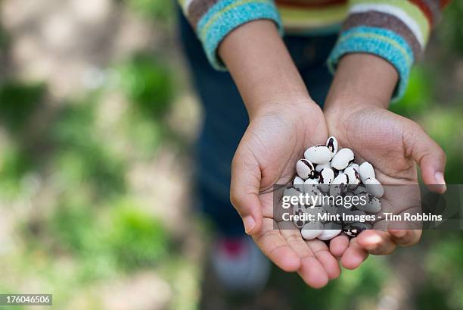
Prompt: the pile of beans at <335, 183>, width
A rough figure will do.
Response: 7 cm, roughly.

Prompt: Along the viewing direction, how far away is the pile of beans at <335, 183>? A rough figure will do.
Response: Estimated at 65 cm.

